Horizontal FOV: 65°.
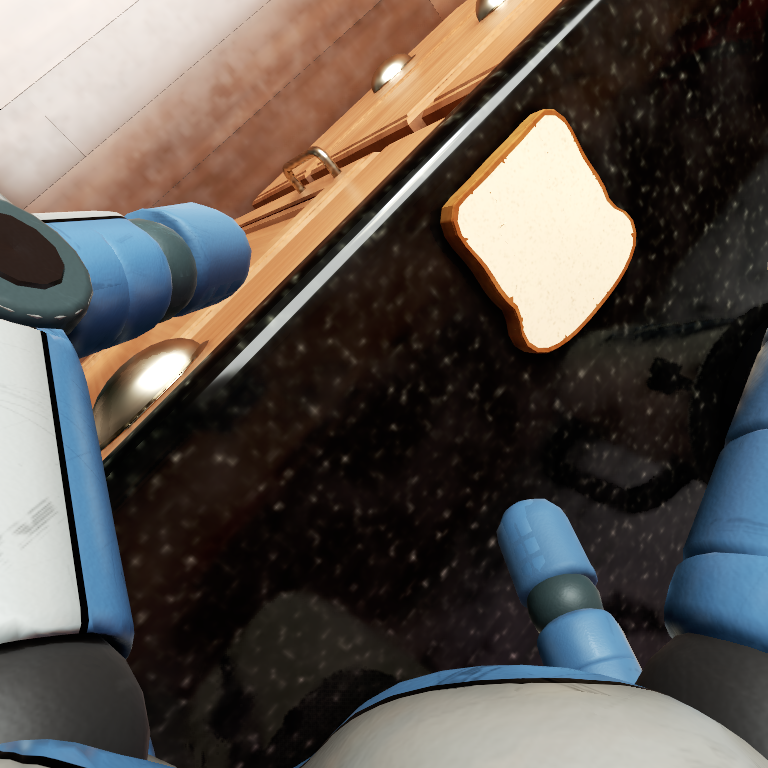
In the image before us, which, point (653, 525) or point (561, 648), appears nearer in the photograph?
point (561, 648)

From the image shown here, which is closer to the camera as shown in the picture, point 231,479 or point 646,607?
point 231,479

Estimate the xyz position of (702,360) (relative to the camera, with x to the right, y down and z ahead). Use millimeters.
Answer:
(233, -17, 444)

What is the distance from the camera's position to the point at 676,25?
0.390 metres

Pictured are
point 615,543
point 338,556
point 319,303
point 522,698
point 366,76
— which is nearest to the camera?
point 522,698

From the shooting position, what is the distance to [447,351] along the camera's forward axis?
1.130 ft

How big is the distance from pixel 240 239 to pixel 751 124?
1.480 ft

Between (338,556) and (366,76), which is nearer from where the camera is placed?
(338,556)

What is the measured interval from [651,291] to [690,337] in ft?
0.176

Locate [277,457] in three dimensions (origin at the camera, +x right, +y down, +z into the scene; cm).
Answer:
(-5.4, 3.7, 30.7)

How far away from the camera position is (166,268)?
0.102 m

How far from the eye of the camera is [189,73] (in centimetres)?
110.2

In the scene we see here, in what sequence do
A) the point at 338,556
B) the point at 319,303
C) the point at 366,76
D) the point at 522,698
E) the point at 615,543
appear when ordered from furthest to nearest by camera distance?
the point at 366,76 → the point at 615,543 → the point at 338,556 → the point at 319,303 → the point at 522,698

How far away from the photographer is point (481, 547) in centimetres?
37.4

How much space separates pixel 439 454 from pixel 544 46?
24.3 centimetres

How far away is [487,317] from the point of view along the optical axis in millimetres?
354

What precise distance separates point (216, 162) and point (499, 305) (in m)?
0.954

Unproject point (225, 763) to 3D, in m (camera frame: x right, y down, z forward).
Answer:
(-0.083, 0.198, 0.316)

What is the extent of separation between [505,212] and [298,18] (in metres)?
1.067

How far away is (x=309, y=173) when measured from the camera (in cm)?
81.9

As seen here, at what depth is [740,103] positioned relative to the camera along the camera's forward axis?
1.399ft

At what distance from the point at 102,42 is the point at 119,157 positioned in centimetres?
18.7

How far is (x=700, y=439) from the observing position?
1.491 feet
